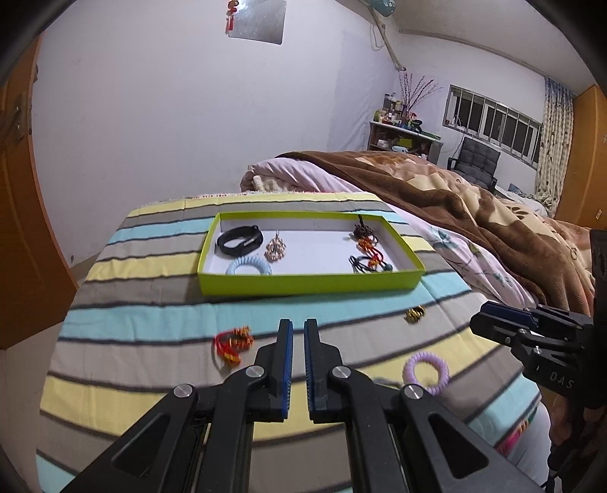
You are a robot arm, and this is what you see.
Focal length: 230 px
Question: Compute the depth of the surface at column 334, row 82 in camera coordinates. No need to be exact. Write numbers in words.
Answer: five feet

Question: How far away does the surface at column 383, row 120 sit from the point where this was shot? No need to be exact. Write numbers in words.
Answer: seven feet

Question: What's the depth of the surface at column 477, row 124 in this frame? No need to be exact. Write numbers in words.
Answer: five feet

